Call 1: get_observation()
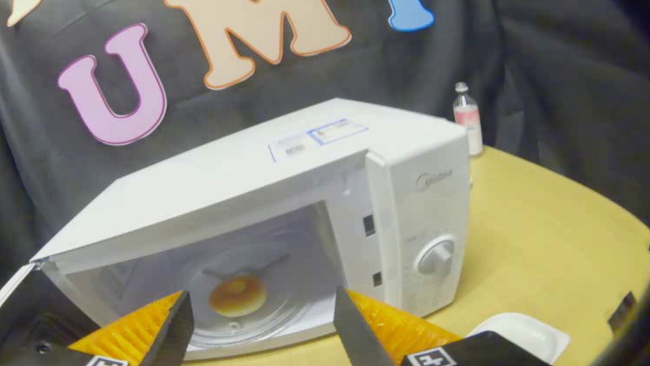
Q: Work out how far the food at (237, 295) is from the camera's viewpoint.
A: 13.1 in
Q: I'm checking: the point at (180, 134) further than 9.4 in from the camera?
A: Yes
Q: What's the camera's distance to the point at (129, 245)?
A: 7.2 in
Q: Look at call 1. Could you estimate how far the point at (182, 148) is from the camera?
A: 22.8 in
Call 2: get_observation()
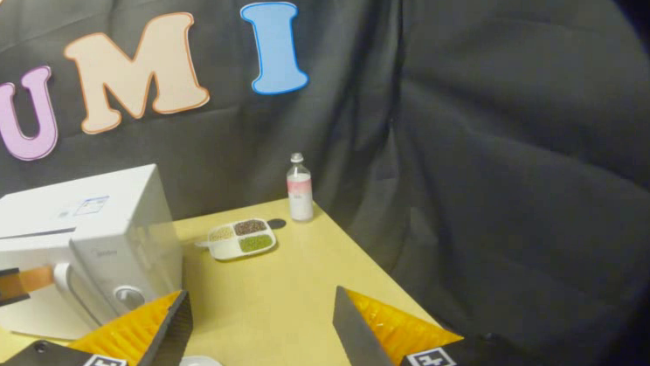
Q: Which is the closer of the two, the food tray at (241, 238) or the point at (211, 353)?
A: The point at (211, 353)
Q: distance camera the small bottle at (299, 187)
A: 26.3 in
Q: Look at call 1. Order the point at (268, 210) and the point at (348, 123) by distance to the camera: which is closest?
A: The point at (268, 210)
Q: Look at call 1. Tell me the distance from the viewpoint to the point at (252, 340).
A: 10.5 in
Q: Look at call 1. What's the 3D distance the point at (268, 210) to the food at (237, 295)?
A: 8.2 in
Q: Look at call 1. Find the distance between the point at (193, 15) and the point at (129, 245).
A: 21.9 in
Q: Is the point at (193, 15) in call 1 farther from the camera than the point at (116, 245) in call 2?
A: Yes
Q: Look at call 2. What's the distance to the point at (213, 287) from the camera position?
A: 18.6 in
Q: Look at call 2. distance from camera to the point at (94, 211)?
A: 11.1 in
